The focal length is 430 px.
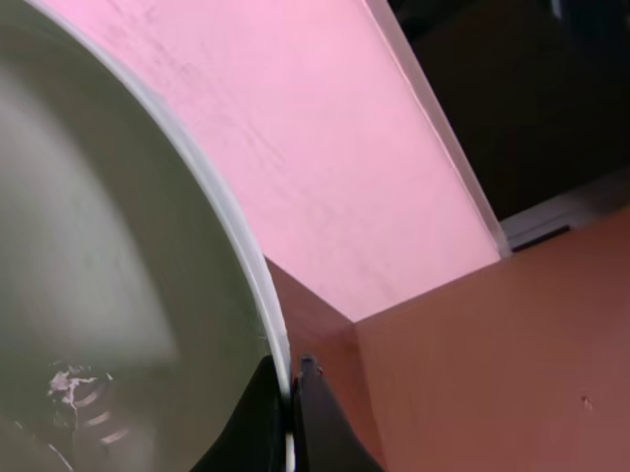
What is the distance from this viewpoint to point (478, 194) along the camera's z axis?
75.2 cm

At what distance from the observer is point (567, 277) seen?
2.636 feet

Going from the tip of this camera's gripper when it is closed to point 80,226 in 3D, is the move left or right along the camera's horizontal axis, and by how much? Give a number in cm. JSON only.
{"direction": "left", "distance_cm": 6.4}

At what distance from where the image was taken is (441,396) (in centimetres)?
82.9

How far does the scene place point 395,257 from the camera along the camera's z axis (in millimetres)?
848

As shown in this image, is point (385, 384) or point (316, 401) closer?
point (316, 401)

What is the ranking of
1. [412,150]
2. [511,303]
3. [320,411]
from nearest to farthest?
[320,411]
[412,150]
[511,303]

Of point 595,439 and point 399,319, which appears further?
point 399,319

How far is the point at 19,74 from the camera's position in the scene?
0.364 ft

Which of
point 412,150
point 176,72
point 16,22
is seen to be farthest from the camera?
point 412,150

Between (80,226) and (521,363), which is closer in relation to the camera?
(80,226)

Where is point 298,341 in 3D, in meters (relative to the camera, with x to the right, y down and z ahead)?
(-0.030, 0.184, 0.742)

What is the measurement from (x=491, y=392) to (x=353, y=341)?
0.293 meters

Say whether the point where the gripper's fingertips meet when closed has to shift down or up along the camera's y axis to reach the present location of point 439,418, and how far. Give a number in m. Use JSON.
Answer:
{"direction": "down", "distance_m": 0.305}

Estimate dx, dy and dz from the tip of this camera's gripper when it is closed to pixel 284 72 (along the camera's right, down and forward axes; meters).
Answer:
(-0.031, -0.236, 0.426)

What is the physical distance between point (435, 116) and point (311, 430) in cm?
61.3

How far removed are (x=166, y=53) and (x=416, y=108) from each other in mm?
336

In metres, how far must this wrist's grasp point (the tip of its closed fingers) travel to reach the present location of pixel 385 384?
0.872

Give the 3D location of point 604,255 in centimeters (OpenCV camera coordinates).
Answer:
(50.4, 3.3, 78.3)

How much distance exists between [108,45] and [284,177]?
29.3 centimetres

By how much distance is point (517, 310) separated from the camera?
82.8 centimetres

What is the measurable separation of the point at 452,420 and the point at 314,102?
614 millimetres

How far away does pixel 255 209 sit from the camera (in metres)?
0.686

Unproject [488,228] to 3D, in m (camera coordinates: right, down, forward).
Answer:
(0.325, -0.014, 0.829)

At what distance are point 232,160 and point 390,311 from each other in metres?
0.563

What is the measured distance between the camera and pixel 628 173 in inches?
34.19

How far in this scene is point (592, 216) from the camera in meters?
0.836
